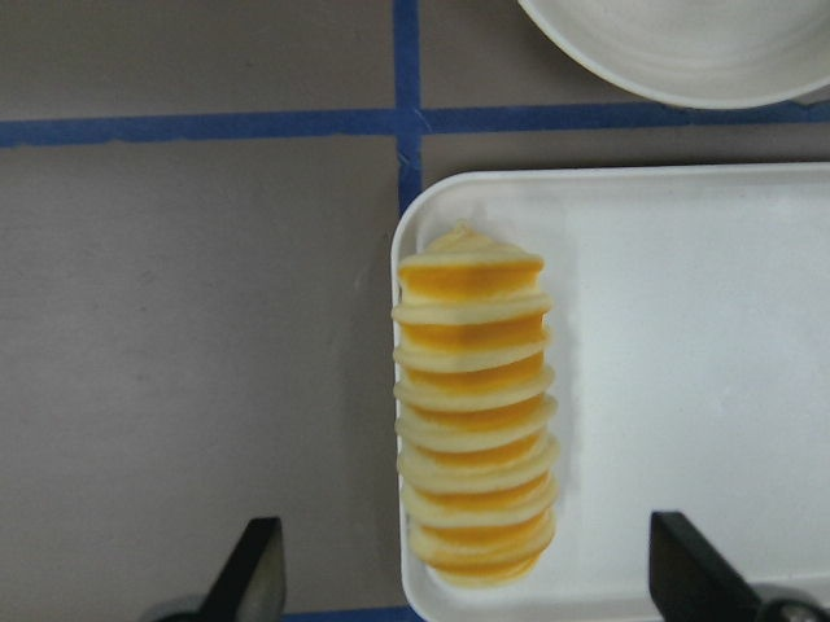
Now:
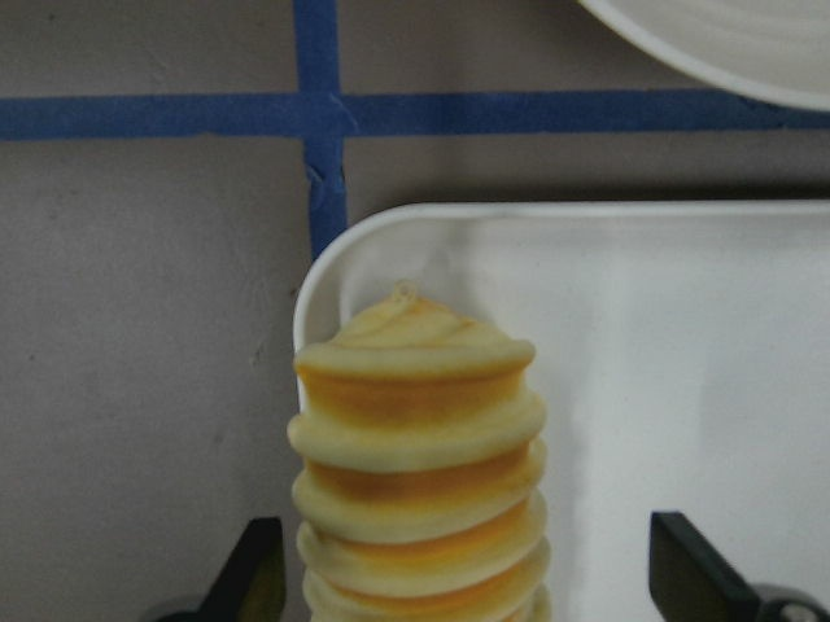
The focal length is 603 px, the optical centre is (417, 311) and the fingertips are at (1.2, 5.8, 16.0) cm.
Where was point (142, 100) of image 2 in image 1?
[299, 114]
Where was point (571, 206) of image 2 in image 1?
[563, 172]
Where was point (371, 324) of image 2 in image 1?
[443, 244]
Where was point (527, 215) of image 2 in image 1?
[537, 178]
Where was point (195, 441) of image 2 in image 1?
[315, 343]
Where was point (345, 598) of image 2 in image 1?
[428, 422]
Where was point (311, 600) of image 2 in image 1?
[405, 426]
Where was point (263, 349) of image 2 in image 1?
[364, 276]
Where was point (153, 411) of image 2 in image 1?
[289, 321]
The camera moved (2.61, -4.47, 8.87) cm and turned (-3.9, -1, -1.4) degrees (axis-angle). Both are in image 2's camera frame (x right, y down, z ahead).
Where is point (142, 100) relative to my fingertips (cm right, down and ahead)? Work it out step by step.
In image 1: (299, 114)
Lens distortion: small
Without the rotation = (299, 114) rotated by (3.9, 1, 1.4) degrees = (313, 65)
Disparity in x = 313 − 142 = 171 px
Pixels from centre = 313 − 417 = -104 px
Depth = (focal length × move right − pixels from centre × move ahead) ÷ disparity = (603 × 2.61 − (-104) × 8.87) ÷ 171 = (1573.83 − (-922.48)) ÷ 171 = 2496.31 ÷ 171 = 14.6 cm
Right of the camera = (x − centre x) × depth ÷ focal length = (142 − 417) × 14.6 ÷ 603 = -6.7 cm
Down from the camera = (y − centre y) × depth ÷ focal length = (100 − 311) × 14.6 ÷ 603 = -5.1 cm
Offset = (right, down, depth) − fingertips = (-6.7, -5.1, 14.6) − (1.2, 5.8, 16.0) = (-7.9, -10.9, -1.4) cm
Between the fingers? no
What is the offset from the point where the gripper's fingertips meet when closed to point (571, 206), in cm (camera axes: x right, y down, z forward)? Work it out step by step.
In image 1: (563, 172)
Lens distortion: small
Without the rotation = (563, 172) rotated by (3.9, 1, 1.4) degrees = (581, 131)
Disparity in y = 131 − 206 = -75 px
Pixels from centre = 131 − 311 = -180 px
Depth = (focal length × move down − pixels from centre × move ahead) ÷ disparity = (603 × (-4.47) − (-180) × 8.87) ÷ (-75) = (-2695.41 − (-1596.6)) ÷ (-75) = -1098.81 ÷ (-75) = 14.7 cm
Right of the camera = (x − centre x) × depth ÷ focal length = (571 − 417) × 14.7 ÷ 603 = 3.8 cm
Down from the camera = (y − centre y) × depth ÷ focal length = (206 − 311) × 14.7 ÷ 603 = -2.6 cm
Offset = (right, down, depth) − fingertips = (3.8, -2.6, 14.7) − (1.2, 5.8, 16.0) = (2.6, -8.4, -1.3) cm
Between the fingers? no
